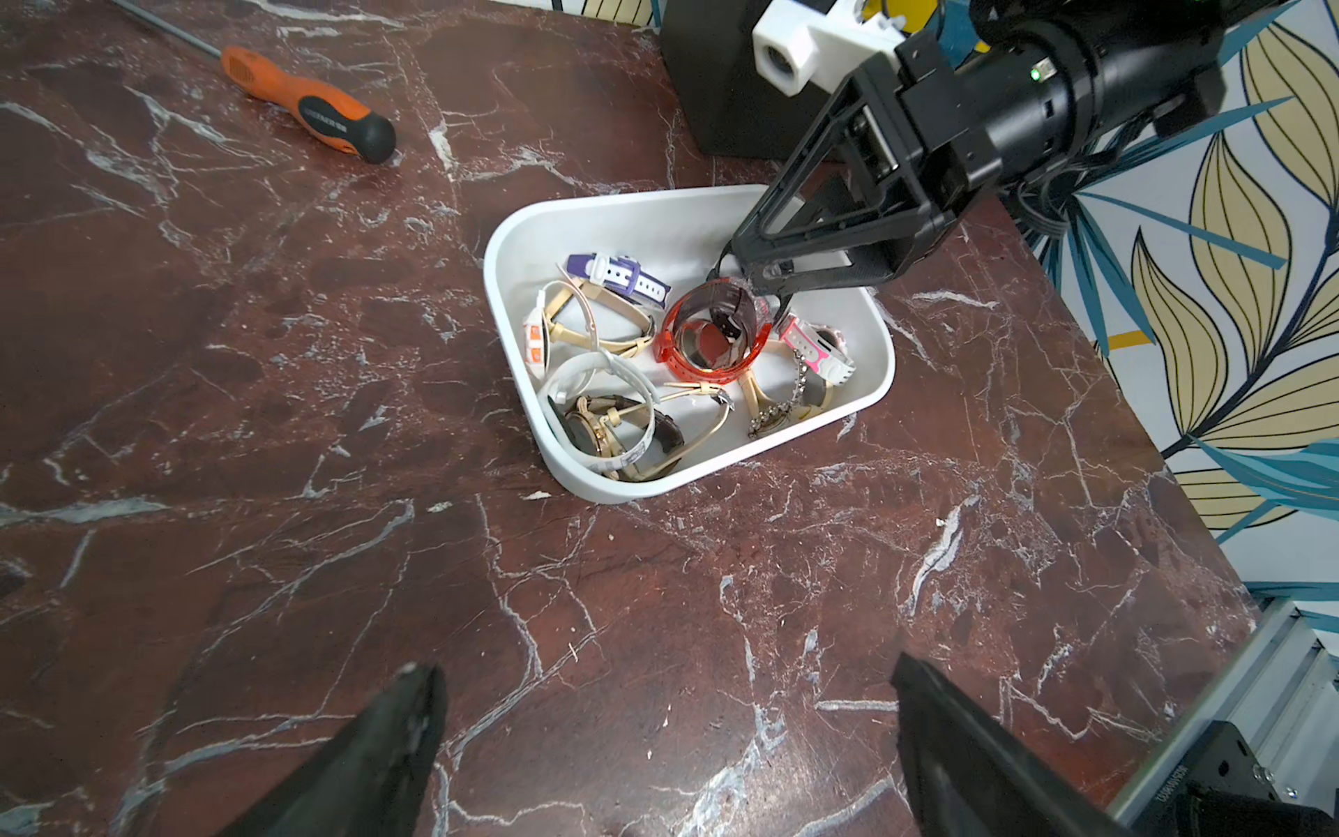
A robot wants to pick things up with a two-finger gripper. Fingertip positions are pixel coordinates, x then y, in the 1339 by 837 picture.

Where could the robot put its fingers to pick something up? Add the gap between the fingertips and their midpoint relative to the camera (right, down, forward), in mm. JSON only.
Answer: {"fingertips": [[258, 140], [384, 112]], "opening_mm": 75, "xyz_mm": [-217, -172, 296]}

